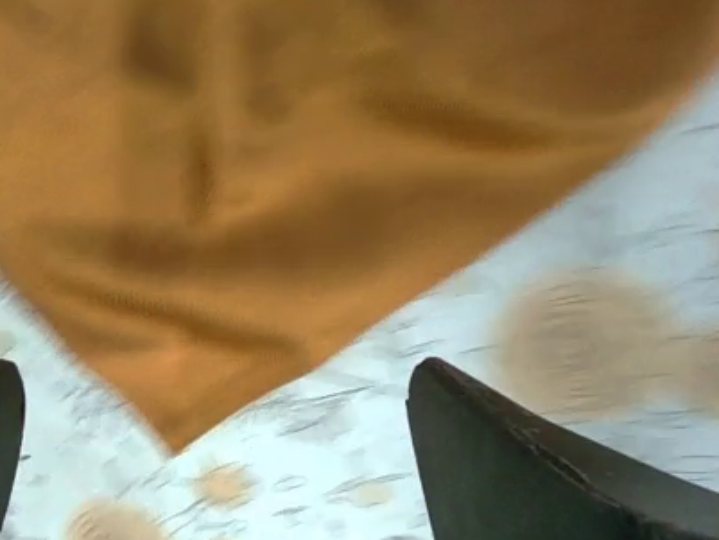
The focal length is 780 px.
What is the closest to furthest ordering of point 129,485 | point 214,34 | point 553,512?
point 553,512 → point 214,34 → point 129,485

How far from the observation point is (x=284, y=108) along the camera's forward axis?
0.678 feet

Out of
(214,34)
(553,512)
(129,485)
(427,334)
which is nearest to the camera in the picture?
(553,512)

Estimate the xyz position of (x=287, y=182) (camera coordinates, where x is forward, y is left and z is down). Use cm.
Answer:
(21.4, 2.0, -2.4)

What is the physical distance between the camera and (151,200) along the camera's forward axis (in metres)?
0.219

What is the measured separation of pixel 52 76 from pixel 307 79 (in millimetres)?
73

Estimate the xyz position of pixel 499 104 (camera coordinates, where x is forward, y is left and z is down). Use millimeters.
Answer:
(202, -33, -41)

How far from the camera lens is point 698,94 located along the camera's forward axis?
7.78 inches

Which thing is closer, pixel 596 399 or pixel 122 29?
pixel 122 29

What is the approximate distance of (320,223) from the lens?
0.712 feet

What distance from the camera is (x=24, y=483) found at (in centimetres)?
26.4

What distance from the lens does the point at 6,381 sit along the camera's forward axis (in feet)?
0.423

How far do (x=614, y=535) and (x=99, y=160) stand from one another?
0.591 feet

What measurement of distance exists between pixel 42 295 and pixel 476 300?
13.2 cm

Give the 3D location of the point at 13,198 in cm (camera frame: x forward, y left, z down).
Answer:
(22.4, 10.6, -2.2)

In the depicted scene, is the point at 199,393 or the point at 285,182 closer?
the point at 285,182

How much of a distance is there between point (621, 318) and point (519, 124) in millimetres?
59

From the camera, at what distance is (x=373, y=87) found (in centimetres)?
20.3

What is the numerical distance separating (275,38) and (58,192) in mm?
80

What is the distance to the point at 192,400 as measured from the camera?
0.242 metres

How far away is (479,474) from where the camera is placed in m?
0.114

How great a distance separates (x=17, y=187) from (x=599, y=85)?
162 millimetres

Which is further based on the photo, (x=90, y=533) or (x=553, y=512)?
(x=90, y=533)
